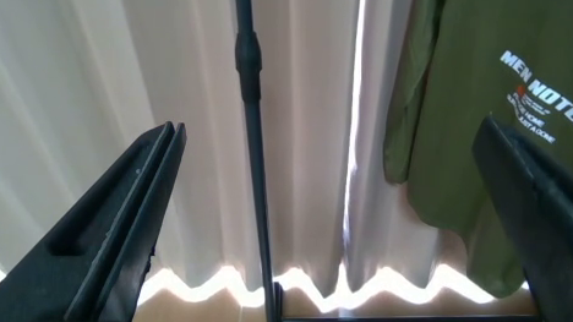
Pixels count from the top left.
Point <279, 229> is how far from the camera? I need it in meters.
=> Around 1.033 meters.
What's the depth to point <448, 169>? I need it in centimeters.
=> Around 69.7 centimeters.
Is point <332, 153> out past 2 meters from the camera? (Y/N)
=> N
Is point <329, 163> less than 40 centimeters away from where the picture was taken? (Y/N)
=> N
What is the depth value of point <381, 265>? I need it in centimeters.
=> Maybe 111.1 centimeters.
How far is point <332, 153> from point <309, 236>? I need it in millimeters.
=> Roughly 293 millimeters.
